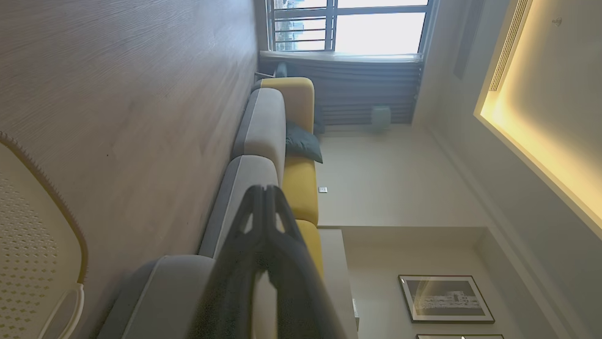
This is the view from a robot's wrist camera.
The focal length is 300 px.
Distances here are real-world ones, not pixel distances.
### Straight-line distance, pixel (599, 161) to pixel (397, 309)?
Roughly 7 feet.

### Straight-line distance, pixel (384, 74) to pixel (240, 186)?
Roughly 10 feet.

### Straight-line distance, pixel (119, 315) to pixel (495, 12)?
Roughly 14 feet.

### Judge whether pixel (495, 12) lies more than 16 feet away from the camera. Reply YES or NO.
NO.

### For this image, determine the depth of pixel (472, 188).
Roughly 11 feet.

### Which is nearest the camera out of pixel (240, 186) and pixel (119, 315)?
Pixel (119, 315).

### how far away is pixel (384, 74) from the camera in this shot
Roughly 13 feet.

